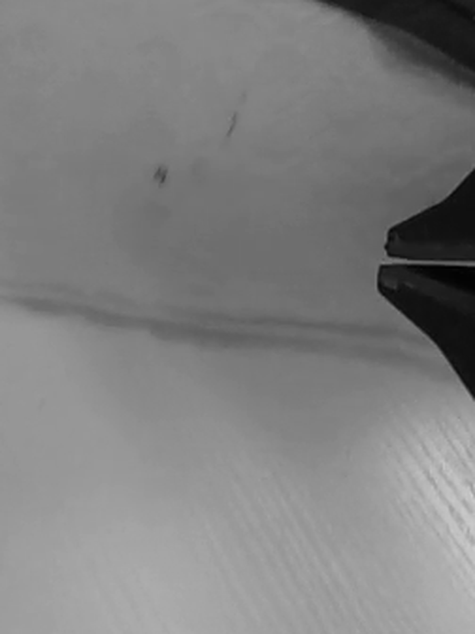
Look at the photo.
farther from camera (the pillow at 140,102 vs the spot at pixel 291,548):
the spot at pixel 291,548
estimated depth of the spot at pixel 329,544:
0.252m
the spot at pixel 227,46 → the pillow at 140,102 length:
0.024m
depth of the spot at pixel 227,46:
0.168m
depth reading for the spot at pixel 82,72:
0.171m
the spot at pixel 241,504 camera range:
0.255m
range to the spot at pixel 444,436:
0.251m
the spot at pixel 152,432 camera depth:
0.258m
